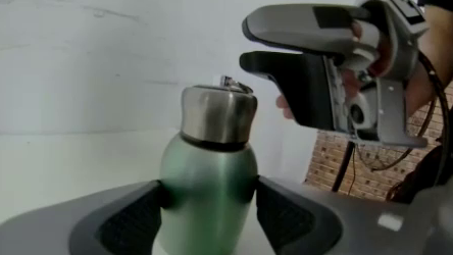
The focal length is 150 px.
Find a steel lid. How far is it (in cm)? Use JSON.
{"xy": [217, 114], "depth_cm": 9.6}
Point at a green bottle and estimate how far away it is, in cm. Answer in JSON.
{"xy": [205, 210], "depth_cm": 9.7}
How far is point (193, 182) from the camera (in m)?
0.096
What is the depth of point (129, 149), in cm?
37.2
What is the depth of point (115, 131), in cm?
35.1
